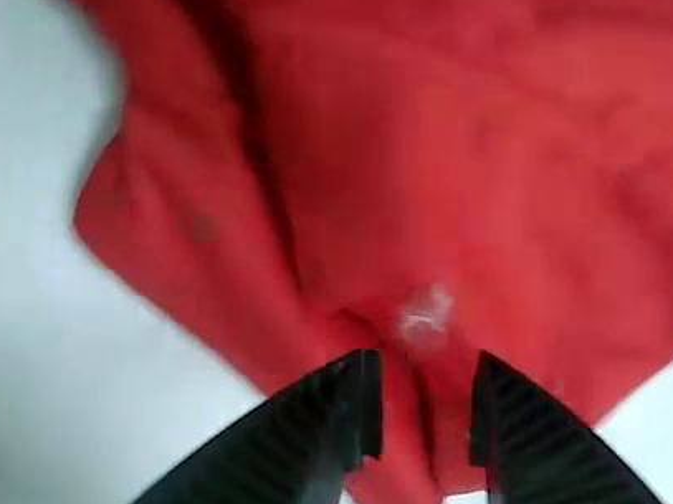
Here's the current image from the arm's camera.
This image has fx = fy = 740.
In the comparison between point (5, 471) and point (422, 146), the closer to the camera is point (422, 146).
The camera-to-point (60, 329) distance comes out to 19.3 centimeters.
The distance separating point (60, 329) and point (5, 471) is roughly 4.0 centimeters.
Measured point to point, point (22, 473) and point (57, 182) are 7.5 centimeters apart.
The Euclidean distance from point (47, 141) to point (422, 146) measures 8.8 centimeters.
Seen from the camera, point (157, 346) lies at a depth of 19.3 centimeters.
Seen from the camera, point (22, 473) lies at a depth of 19.9 centimeters.
